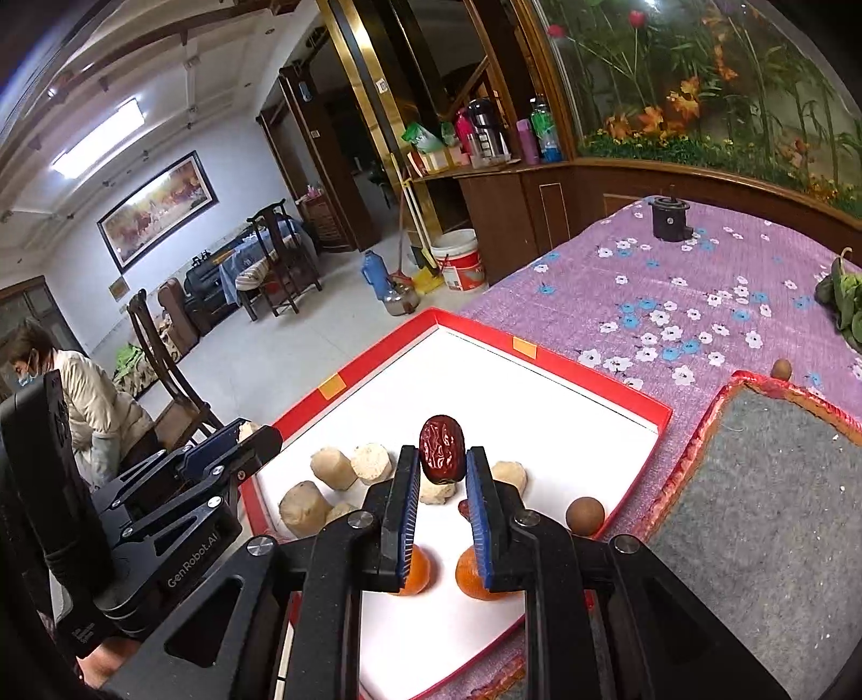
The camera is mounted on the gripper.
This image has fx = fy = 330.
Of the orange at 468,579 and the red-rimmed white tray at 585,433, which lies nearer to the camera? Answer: The orange.
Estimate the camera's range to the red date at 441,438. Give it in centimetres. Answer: Around 11.9cm.
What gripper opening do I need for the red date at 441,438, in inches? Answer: Around 0.6in.
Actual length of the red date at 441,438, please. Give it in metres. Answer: Around 0.026m.
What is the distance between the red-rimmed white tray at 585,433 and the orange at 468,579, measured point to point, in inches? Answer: Around 5.1in.
